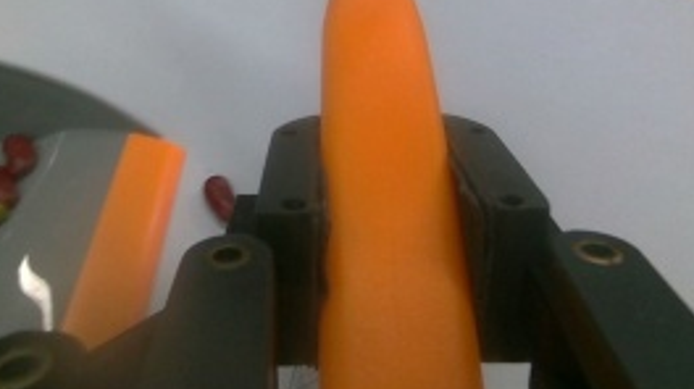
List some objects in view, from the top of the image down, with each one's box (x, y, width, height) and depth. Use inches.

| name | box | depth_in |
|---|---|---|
| red kidney bean | [3, 134, 34, 45] | 6.5 |
| red kidney bean | [202, 176, 35, 47] | 6.5 |

